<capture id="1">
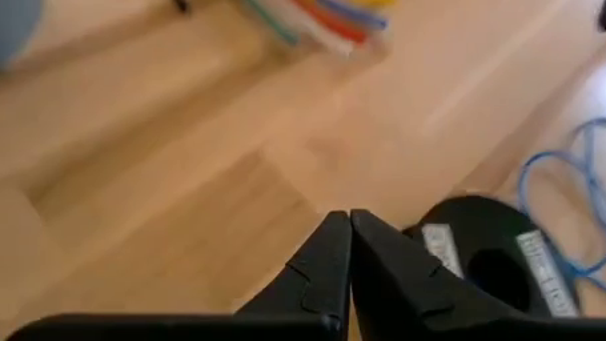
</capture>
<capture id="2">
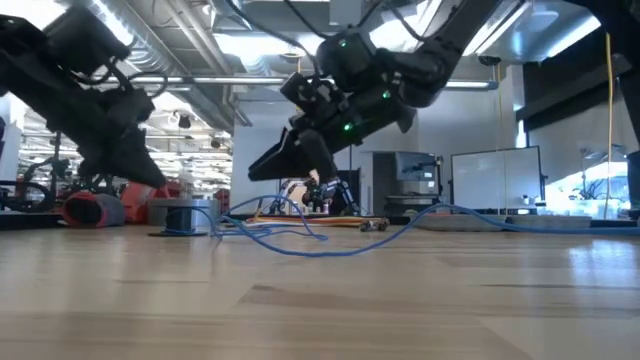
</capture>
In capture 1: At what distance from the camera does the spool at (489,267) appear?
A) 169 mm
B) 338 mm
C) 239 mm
A
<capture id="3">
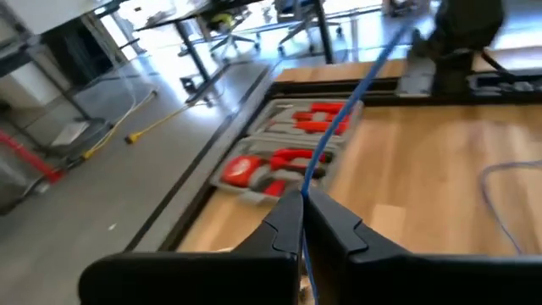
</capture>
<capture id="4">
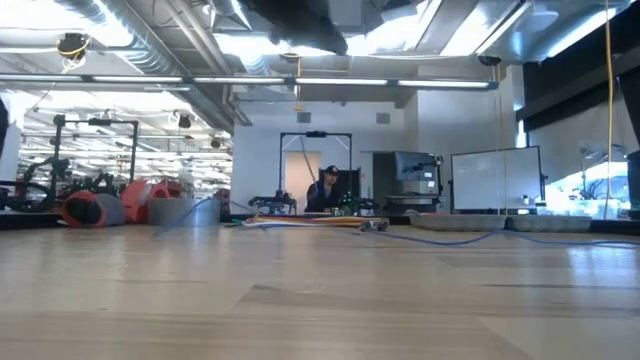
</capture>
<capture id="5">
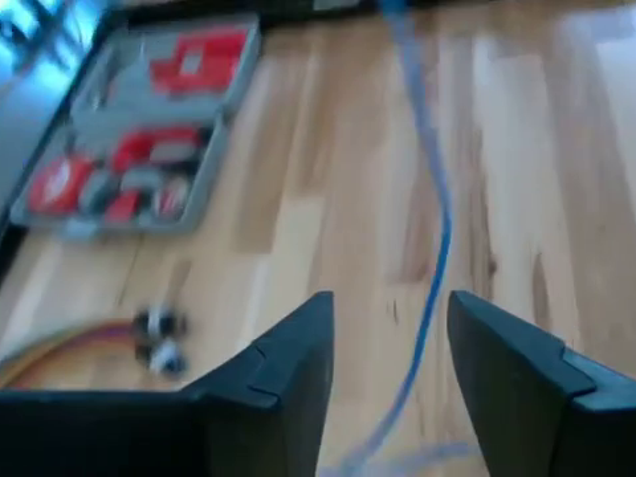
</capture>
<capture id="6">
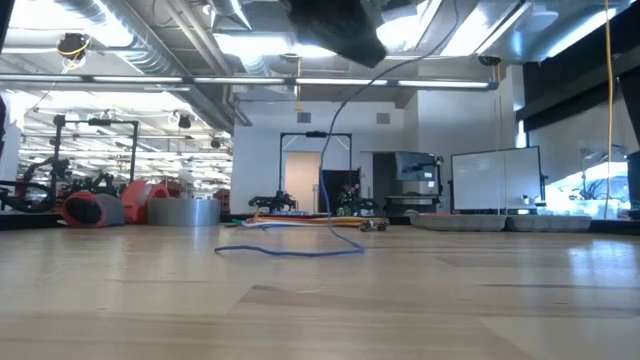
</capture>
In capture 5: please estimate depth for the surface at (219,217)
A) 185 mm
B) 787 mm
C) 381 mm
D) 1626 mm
C
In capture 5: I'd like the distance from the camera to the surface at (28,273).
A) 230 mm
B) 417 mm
B
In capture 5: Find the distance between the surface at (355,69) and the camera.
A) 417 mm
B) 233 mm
A
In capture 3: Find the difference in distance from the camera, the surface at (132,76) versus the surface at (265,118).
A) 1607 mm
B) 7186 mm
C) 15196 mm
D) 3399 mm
D
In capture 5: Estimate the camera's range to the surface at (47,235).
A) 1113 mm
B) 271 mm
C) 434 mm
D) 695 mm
C
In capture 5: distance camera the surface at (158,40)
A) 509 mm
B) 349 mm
A
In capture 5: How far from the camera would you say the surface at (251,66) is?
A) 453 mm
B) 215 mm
A
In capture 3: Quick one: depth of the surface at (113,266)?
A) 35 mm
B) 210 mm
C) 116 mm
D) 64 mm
A
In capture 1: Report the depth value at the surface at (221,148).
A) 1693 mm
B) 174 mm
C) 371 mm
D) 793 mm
B
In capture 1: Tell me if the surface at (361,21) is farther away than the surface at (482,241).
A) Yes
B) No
A
